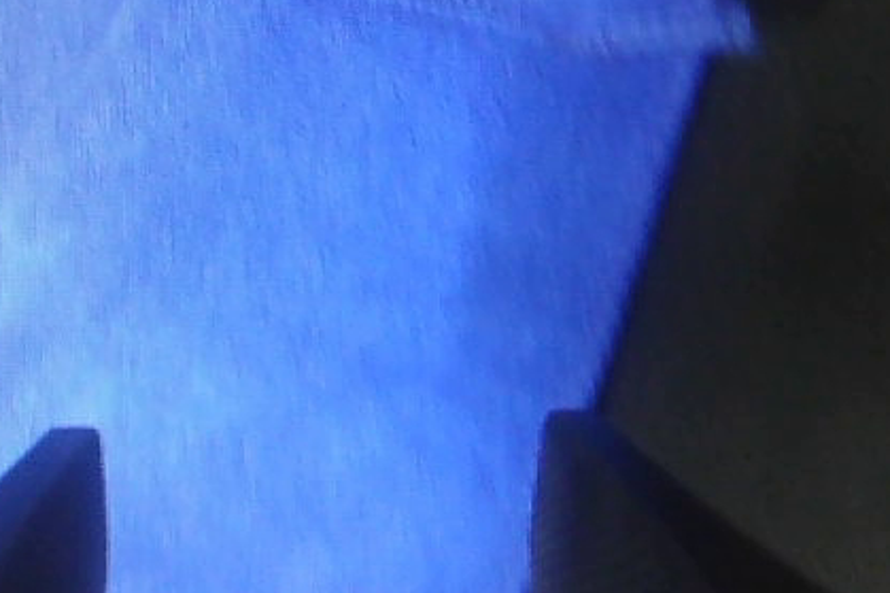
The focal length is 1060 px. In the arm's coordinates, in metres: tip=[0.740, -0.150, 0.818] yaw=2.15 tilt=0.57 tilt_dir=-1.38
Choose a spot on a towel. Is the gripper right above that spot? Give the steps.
Towel: pixel (160, 175)
Spot straight below the gripper: (514, 348)
Error right in the image ≈ -0.074 m
Error up in the image ≈ 0.026 m
Image right, in the arm's axes = (cos(yaw), sin(yaw)) = (cos(2.15), sin(2.15)) = (-0.547, 0.837)
Image up, in the arm's axes = (-sin(yaw), cos(yaw)) = (-0.837, -0.547)
Move = error right × image right + error up × image up = -0.074 × (-0.547, 0.837) + 0.026 × (-0.837, -0.547) = (0.019, -0.076) m
New position = tip + move = (0.740, -0.150) + (0.019, -0.076) = (0.759, -0.226) m
Length of the move = √(0.019² + (-0.076)²) = 0.078 m
Lined up (within 0.02 m)? 0.078 ≥ 0.02, so no
